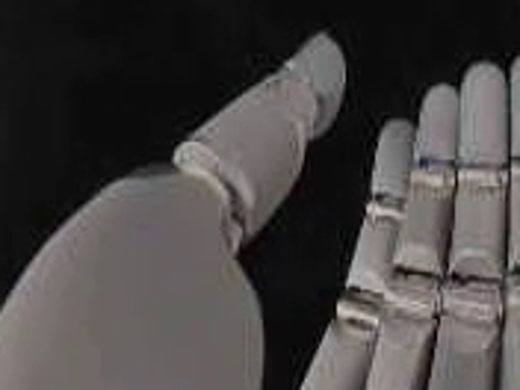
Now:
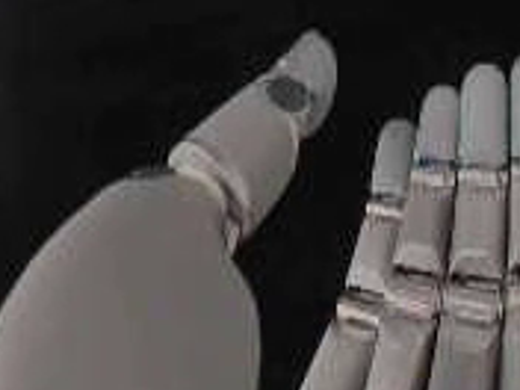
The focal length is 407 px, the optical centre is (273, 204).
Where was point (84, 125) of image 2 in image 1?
[62, 94]
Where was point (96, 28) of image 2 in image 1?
out of view
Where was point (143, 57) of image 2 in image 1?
[121, 25]
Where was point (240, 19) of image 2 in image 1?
out of view
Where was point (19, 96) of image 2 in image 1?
out of view
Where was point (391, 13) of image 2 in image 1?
out of view
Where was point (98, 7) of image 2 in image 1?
out of view
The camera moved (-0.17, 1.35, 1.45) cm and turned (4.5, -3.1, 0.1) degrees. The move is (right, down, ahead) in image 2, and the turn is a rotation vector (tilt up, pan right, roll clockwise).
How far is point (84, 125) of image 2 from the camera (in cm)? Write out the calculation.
In image 1: (62, 94)
Lens distortion: too large to triangulate
Depth ≈ 84.6 cm
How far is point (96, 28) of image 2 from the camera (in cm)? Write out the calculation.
In image 1: out of view, so can't triangulate
Depth ≈ 93.7 cm
